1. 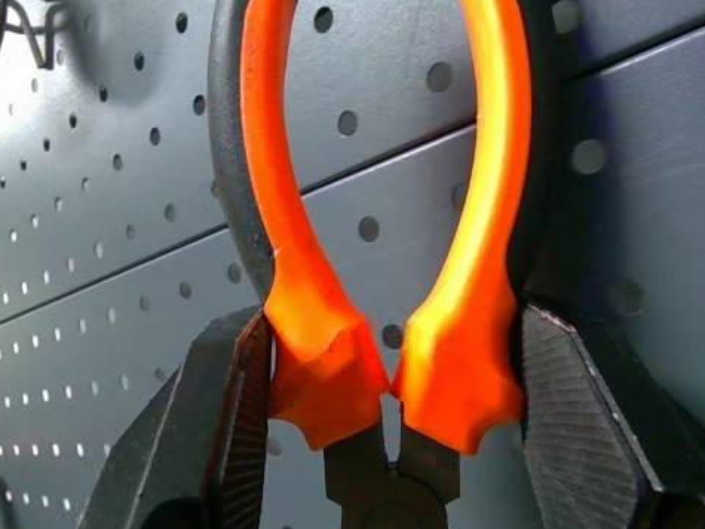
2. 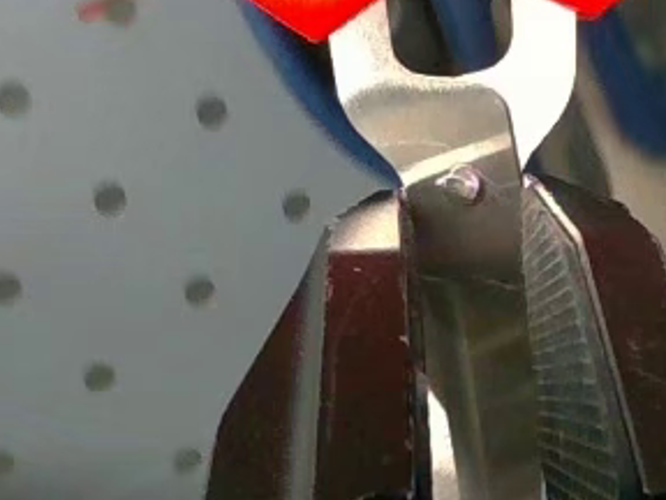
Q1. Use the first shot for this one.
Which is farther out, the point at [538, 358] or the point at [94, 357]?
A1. The point at [94, 357]

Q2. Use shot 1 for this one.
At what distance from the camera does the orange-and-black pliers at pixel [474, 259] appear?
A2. About 0.086 meters

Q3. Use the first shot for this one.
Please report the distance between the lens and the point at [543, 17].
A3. About 0.094 meters

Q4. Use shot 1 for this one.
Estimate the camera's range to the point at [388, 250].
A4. About 0.131 meters

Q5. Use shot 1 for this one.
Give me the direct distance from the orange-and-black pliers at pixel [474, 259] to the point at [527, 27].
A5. About 0.038 meters

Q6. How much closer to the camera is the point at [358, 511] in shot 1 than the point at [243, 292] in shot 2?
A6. 0.094 meters

